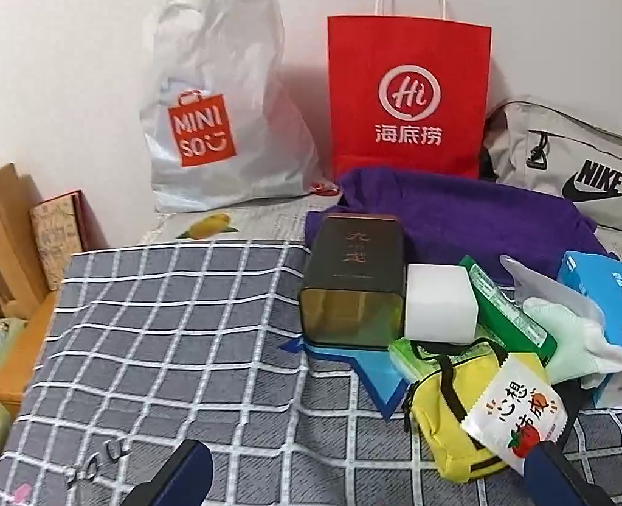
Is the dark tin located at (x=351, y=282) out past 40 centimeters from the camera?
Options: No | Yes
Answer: No
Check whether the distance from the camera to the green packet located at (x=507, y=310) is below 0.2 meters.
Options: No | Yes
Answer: No
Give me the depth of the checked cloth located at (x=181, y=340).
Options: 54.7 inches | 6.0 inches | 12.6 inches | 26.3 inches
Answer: 12.6 inches
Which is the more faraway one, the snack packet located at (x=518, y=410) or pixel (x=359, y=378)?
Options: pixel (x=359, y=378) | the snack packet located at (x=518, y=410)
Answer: pixel (x=359, y=378)
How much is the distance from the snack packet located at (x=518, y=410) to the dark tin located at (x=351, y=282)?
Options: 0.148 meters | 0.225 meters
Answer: 0.148 meters
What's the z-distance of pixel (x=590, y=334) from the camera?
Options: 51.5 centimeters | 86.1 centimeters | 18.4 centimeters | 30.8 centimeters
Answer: 18.4 centimeters
